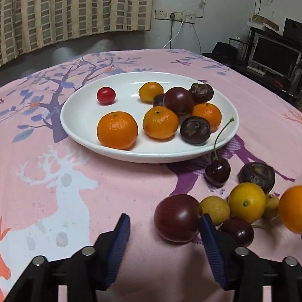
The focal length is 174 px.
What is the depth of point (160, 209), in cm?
12.2
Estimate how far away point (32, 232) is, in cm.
12.2
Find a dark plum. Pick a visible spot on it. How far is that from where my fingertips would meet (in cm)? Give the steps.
Where the fingertips would meet: pixel (164, 220), depth ≈ 13.1 cm
Dark plum: pixel (177, 217), depth ≈ 11.6 cm
Forward = object depth − fingertip depth = 11.6 − 13.1 = -1.5 cm
Right of the fingertips ≈ 0.9 cm
Down from the fingertips ≈ -0.6 cm
Distance = √(forward² + right² + down²) = √((-1.5)² + 0.9² + (-0.6)²) = 1.8 cm
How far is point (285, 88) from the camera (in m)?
0.795
